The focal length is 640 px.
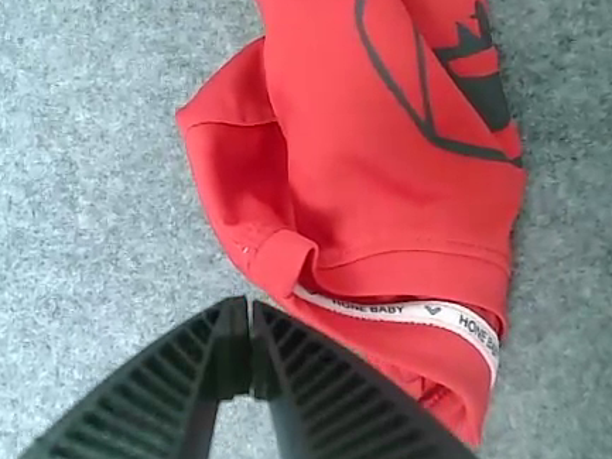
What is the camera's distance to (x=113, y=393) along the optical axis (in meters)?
0.099

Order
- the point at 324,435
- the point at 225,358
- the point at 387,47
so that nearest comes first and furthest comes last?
the point at 324,435
the point at 225,358
the point at 387,47

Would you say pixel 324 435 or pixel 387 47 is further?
pixel 387 47

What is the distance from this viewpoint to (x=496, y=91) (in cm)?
23.9

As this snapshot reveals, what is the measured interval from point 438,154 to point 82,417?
0.495 ft

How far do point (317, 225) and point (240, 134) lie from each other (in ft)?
0.151

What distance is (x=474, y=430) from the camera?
9.48 inches

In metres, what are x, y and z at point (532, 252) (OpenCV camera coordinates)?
(0.091, 0.009, 0.261)

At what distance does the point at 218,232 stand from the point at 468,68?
10.9 cm

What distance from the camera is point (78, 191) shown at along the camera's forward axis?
27.8cm

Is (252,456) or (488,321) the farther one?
(252,456)

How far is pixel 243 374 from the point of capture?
123mm

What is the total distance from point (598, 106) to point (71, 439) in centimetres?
23.5

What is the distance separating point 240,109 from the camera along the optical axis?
23.8 centimetres

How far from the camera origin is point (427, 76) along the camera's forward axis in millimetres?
205

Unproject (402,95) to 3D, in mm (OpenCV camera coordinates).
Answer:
(31, -43, 206)

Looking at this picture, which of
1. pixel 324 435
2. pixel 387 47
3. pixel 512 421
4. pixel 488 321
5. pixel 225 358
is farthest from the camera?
pixel 512 421

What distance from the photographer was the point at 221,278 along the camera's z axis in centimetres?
27.4

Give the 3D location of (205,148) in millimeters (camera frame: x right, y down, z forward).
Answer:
(-35, -28, 223)

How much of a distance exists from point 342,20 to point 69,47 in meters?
0.135

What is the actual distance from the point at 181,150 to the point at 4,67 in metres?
0.089

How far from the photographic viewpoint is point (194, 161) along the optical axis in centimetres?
22.3

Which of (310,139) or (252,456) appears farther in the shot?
(252,456)
